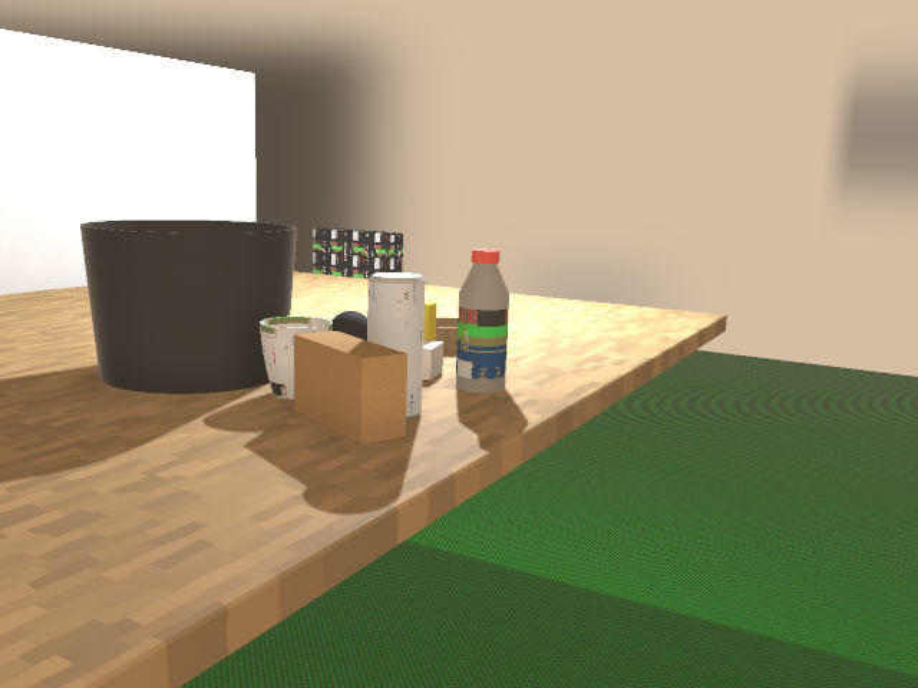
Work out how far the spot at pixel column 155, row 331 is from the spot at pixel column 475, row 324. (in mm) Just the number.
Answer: 324
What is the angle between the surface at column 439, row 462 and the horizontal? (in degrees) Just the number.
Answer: 0
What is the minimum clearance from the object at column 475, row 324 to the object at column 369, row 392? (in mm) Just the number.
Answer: 148
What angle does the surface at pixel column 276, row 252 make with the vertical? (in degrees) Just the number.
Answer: 4
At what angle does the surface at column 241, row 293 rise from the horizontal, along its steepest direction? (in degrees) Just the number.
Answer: 86
